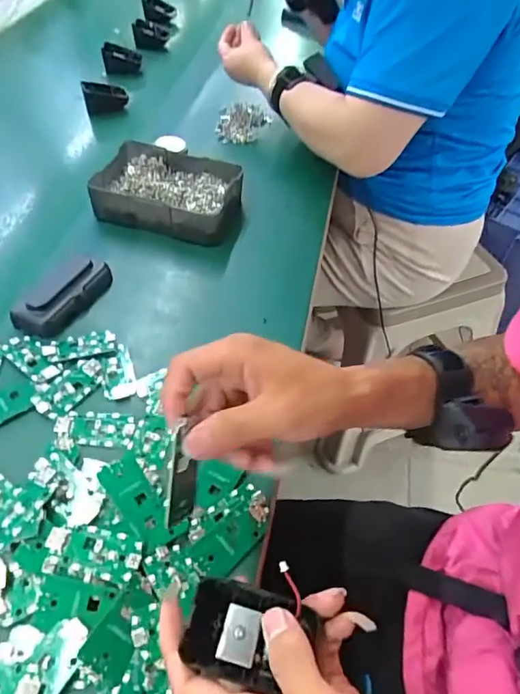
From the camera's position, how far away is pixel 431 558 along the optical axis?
503 millimetres

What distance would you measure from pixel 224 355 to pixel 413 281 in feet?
1.979

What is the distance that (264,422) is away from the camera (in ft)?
0.973

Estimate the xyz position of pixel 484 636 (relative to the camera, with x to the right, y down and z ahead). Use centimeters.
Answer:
(18.5, 23.9, 41.9)

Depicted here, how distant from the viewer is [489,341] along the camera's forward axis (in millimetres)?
419

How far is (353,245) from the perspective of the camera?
31.21 inches

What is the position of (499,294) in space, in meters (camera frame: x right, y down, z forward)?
(0.457, -0.099, 0.965)

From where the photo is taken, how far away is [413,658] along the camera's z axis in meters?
0.458

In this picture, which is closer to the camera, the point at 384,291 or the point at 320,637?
the point at 320,637

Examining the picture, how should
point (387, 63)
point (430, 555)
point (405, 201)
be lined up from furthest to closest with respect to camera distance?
point (405, 201), point (387, 63), point (430, 555)

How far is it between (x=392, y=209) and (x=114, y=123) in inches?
18.34

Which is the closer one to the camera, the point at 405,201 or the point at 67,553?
the point at 67,553

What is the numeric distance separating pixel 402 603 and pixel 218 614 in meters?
0.285

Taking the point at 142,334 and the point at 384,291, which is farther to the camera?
the point at 384,291

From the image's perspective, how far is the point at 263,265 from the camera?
24.16 inches

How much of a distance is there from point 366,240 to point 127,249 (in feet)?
1.265

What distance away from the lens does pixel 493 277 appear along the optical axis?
3.117ft

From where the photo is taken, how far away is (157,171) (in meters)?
0.648

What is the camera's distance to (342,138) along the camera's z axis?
637 mm

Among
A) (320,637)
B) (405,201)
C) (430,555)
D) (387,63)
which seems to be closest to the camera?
(320,637)

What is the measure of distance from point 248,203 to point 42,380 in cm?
37.0

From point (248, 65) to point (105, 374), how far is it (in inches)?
20.73

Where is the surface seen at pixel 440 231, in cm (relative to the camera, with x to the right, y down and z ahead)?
(27.9, -17.8, 78.3)
